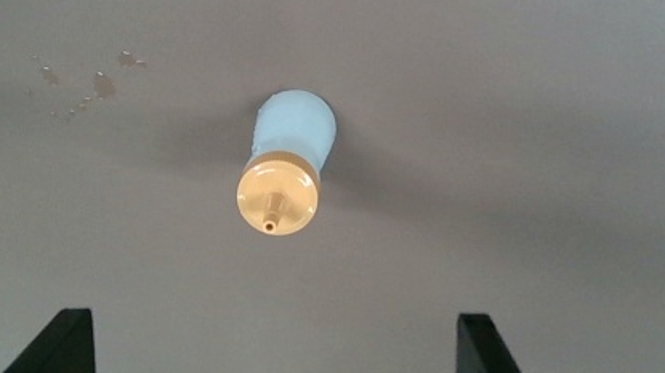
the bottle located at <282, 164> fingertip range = 0.237 m
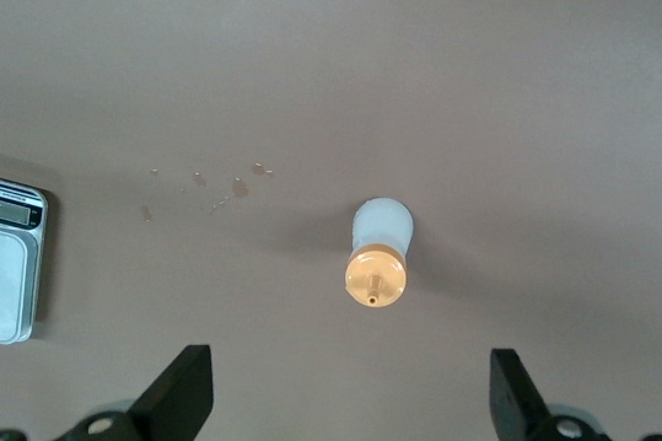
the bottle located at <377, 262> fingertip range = 0.246 m
